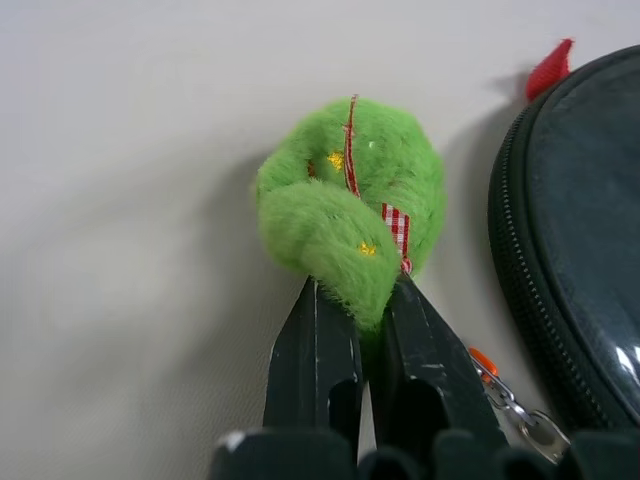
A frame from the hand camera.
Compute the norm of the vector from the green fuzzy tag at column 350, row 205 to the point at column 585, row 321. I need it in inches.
Looks like 3.1 in.
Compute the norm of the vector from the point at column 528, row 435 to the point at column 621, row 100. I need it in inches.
Looks like 5.6 in.
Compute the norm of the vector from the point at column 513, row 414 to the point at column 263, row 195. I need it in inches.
Looks like 3.5 in.
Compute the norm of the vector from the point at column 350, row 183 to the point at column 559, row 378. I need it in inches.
Looks like 3.1 in.
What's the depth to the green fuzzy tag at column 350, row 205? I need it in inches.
Somewhere near 3.3 in.
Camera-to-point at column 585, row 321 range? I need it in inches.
It's roughly 4.3 in from the lens.
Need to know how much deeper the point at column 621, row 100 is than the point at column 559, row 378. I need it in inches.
Just about 2.1 in.
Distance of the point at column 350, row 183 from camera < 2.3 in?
Nope.
